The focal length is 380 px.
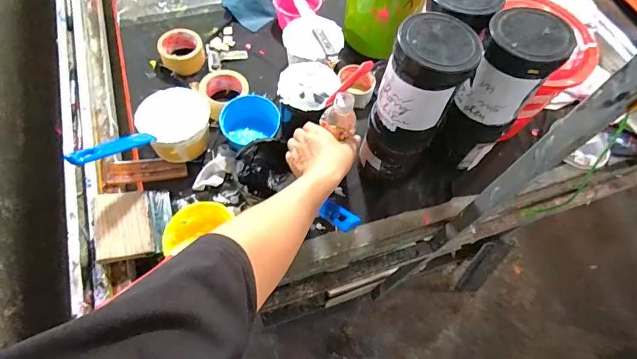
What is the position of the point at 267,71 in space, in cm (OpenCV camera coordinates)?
(-11.5, -24.2, 84.7)

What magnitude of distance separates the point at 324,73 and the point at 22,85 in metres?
1.95

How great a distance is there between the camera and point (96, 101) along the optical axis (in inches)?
31.33

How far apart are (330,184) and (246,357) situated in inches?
41.95

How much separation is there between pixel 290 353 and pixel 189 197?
0.89 m

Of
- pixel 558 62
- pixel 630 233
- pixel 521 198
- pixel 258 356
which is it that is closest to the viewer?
pixel 558 62

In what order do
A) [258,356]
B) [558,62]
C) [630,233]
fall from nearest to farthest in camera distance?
[558,62], [258,356], [630,233]

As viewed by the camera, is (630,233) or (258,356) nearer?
(258,356)

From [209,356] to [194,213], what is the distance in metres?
0.41

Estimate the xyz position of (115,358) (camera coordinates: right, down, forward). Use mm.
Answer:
(-118, 104, 218)

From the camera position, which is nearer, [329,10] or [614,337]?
[329,10]

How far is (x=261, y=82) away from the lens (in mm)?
838

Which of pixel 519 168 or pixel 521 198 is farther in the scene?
pixel 521 198

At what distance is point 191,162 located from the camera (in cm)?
74.6

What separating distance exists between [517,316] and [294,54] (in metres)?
1.37

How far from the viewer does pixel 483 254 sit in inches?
51.70

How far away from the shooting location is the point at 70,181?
0.69 meters

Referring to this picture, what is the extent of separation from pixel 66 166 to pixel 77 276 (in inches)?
8.30

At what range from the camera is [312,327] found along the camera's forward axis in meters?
1.40

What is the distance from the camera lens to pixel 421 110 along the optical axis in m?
0.52

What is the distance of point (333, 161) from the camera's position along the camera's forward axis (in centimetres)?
51.8

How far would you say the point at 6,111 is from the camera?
1853mm

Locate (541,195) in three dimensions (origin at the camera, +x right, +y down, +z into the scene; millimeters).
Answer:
(487, 35, 819)
